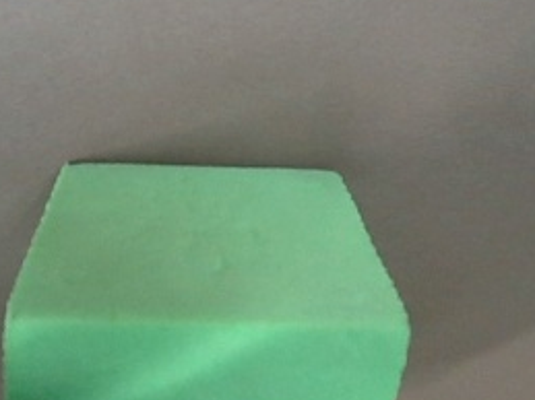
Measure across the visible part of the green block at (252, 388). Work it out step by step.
Real size: about 5.9 cm
Endpoints: (7, 388), (397, 388)
Apparent size = 397 - 7 = 390 px
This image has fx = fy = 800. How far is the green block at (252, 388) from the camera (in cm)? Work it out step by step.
Depth = focal length * real size / apparent size = 800 * 5.9 / 390 = 12.1 cm
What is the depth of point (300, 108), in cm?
16.4
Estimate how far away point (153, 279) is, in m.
0.126
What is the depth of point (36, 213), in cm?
16.6
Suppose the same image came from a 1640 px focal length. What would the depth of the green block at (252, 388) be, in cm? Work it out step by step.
Depth = focal length * real size / apparent size = 1640 * 5.9 / 390 = 24.8 cm
